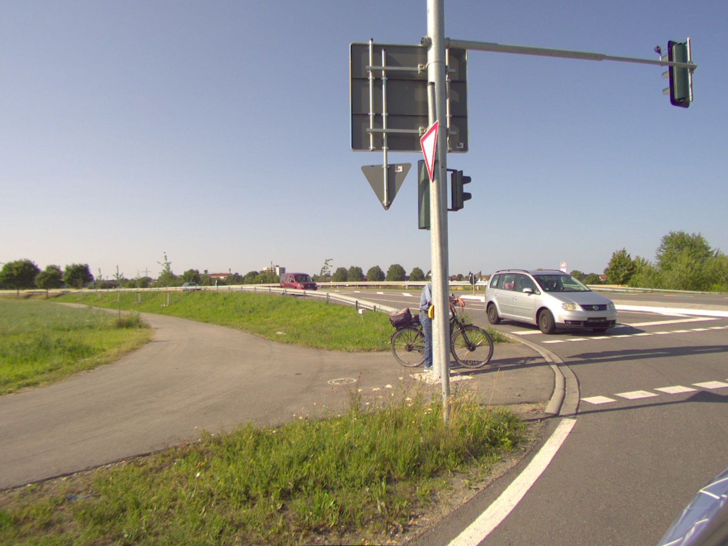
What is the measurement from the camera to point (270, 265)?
75635mm

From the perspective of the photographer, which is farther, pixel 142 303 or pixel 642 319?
pixel 142 303

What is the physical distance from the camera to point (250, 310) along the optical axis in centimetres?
3068

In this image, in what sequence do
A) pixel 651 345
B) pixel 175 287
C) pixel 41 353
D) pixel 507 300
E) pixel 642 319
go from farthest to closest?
pixel 175 287 > pixel 642 319 > pixel 507 300 > pixel 41 353 > pixel 651 345

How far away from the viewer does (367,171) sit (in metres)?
7.49

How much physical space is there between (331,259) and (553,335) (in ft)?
175

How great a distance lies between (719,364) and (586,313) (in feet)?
12.1

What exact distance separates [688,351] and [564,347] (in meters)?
2.06

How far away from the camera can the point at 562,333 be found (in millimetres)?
11497

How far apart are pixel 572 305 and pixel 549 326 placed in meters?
0.80

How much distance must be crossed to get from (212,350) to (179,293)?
1907 inches

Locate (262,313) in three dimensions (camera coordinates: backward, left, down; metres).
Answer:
(-28.49, 6.43, 2.49)

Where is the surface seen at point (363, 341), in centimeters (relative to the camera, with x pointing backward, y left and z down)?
(-1240, 1, 180)

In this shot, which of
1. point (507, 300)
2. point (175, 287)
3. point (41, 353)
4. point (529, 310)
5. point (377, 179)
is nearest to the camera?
point (377, 179)

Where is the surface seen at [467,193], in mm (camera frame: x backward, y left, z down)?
(-7334, -1674, -1240)

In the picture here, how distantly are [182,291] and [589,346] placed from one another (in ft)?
177

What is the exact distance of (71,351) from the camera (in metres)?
10.8

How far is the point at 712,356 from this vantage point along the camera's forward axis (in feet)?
26.7

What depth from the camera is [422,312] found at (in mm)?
7692

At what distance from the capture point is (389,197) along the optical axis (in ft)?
24.3

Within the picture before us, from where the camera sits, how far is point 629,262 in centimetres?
4510

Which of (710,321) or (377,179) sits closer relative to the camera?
(377,179)

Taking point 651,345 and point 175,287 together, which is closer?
point 651,345
